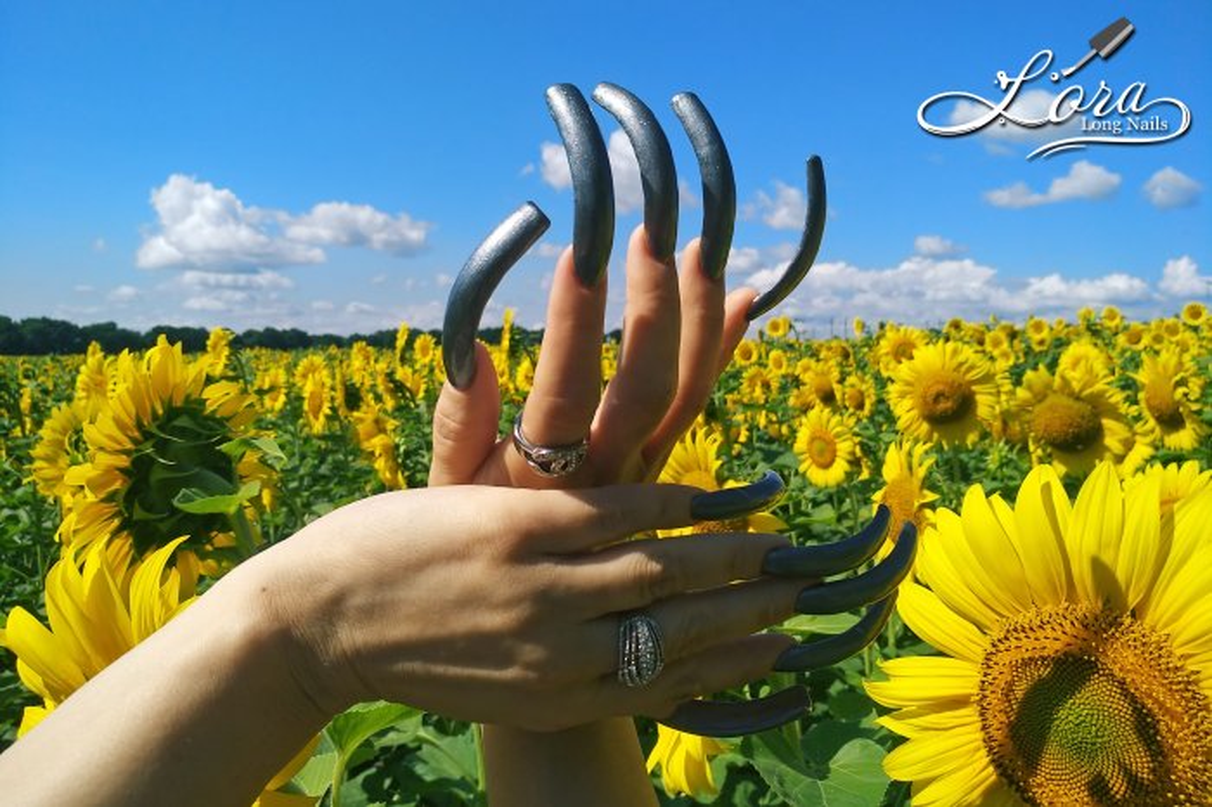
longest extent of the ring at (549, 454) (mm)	20
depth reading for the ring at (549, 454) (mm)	374
